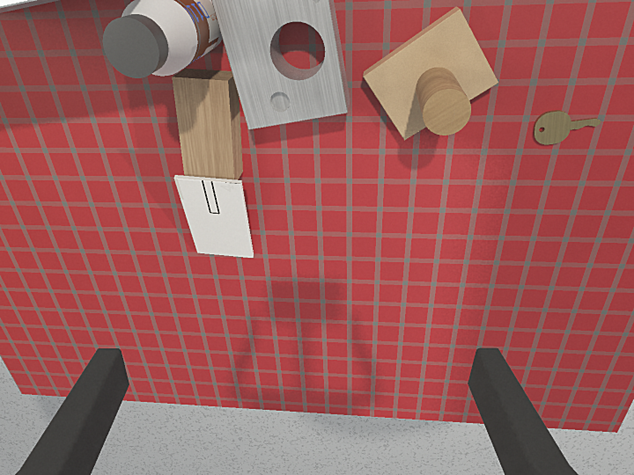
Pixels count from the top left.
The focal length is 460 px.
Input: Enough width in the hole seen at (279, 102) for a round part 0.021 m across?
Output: no
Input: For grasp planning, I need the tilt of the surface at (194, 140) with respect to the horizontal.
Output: 0 degrees
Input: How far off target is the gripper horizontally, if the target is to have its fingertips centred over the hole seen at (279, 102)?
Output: 0.048 m
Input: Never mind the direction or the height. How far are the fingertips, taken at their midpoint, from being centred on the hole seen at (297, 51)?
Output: 0.042 m
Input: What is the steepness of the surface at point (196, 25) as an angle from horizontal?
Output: 90 degrees
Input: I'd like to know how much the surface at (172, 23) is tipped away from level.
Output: 68 degrees
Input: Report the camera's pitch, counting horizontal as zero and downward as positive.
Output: 57 degrees
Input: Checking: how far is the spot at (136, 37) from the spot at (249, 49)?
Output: 0.086 m
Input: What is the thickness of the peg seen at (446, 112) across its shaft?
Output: 0.028 m
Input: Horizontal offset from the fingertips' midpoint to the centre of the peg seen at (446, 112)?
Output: 0.060 m
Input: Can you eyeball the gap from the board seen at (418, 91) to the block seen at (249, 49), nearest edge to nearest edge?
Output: 0.013 m
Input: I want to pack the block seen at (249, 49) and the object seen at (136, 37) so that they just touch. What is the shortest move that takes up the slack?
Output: 0.004 m
